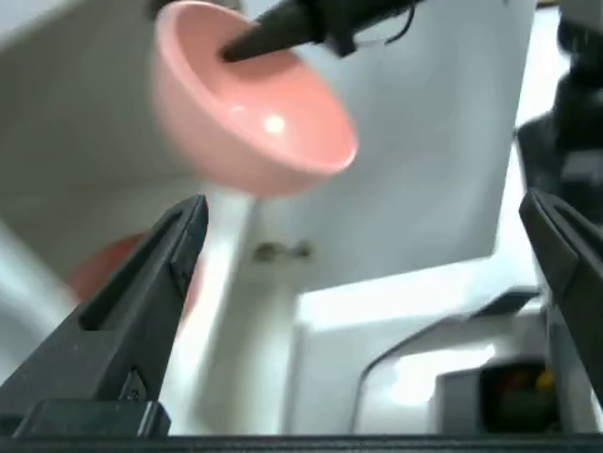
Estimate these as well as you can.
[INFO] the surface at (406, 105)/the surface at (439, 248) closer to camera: The surface at (406, 105).
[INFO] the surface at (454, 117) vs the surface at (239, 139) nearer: The surface at (239, 139).
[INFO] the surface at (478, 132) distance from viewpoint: 24.1 inches.
